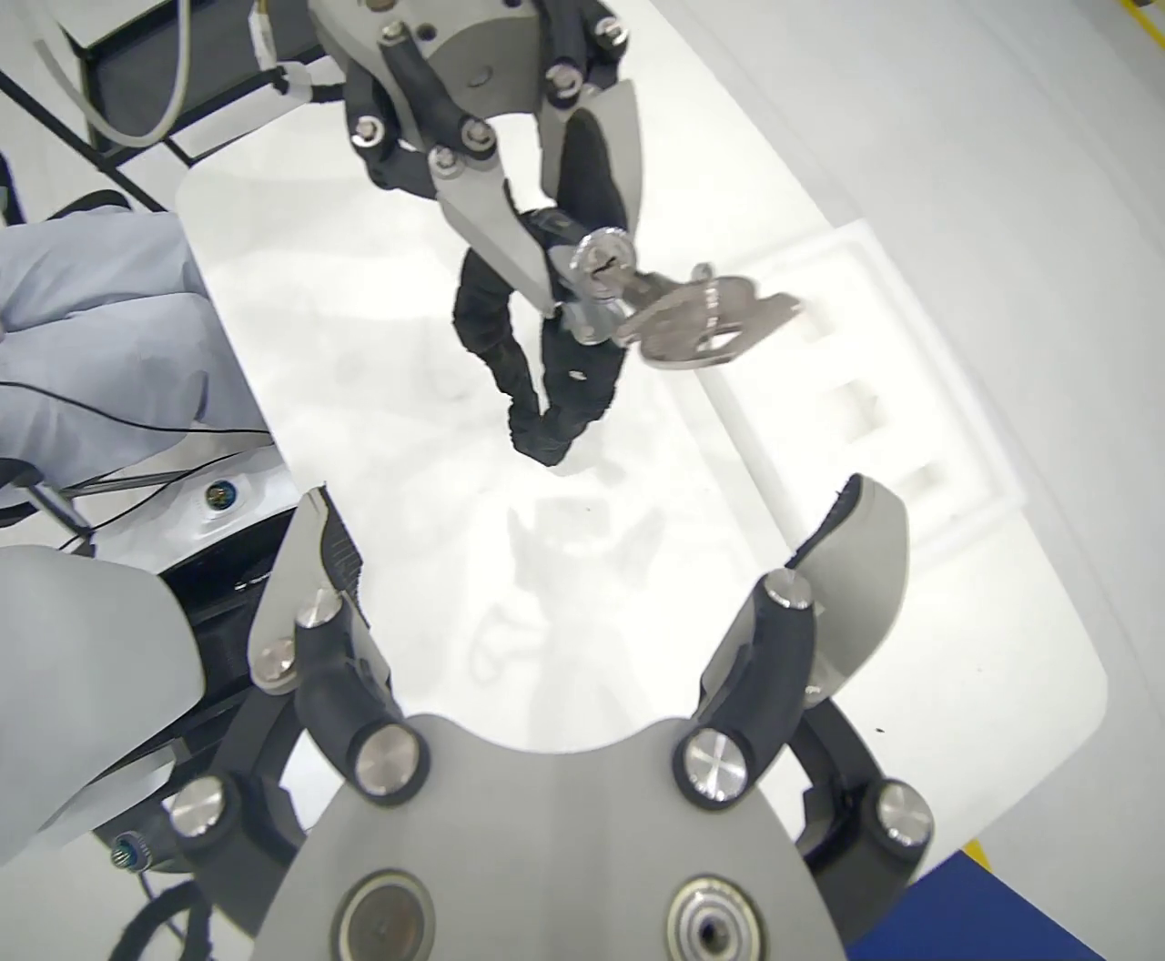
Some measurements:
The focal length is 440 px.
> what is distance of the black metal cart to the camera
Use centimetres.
About 74.2 centimetres
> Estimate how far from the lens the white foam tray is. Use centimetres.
About 39.2 centimetres
